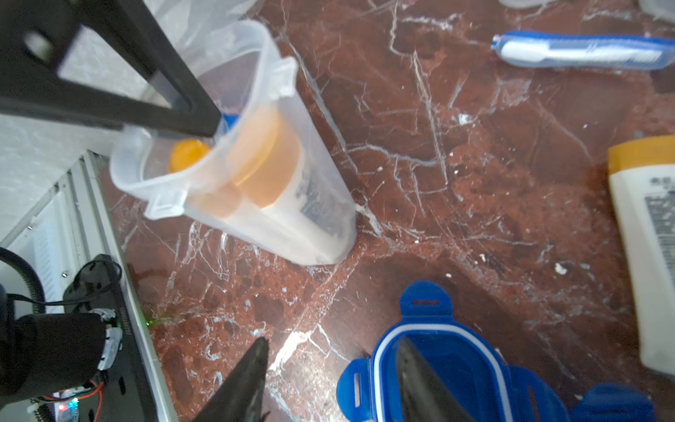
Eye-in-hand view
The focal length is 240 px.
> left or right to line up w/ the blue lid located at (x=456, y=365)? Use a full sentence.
Compared with the jaws, the blue lid located at (x=456, y=365) is off to the right.
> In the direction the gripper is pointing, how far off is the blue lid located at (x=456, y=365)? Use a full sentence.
Along the gripper's pointing direction, the blue lid located at (x=456, y=365) lies ahead of the fingertips by 3 centimetres.
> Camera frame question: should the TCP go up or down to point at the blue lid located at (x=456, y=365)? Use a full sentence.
In the wrist camera frame, the gripper points at the blue lid located at (x=456, y=365) by going down.
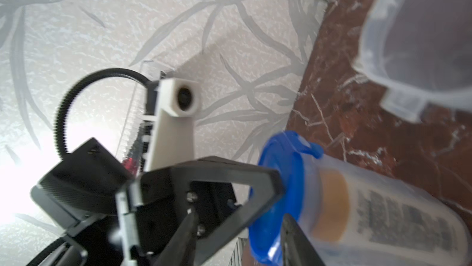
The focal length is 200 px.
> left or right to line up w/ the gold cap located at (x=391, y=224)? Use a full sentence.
Compared with the jaws, the gold cap located at (x=391, y=224) is off to the right.
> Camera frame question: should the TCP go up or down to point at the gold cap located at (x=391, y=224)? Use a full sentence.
In the wrist camera frame, the gripper points at the gold cap located at (x=391, y=224) by going down.
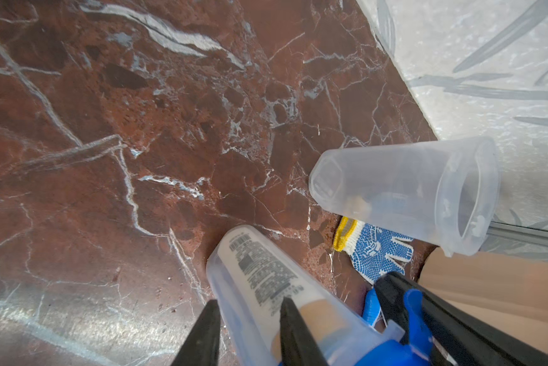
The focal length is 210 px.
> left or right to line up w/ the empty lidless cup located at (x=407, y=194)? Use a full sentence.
Compared with the jaws, the empty lidless cup located at (x=407, y=194) is off to the right.
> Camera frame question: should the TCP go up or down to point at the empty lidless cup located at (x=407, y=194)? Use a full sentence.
In the wrist camera frame, the gripper points at the empty lidless cup located at (x=407, y=194) by going up.
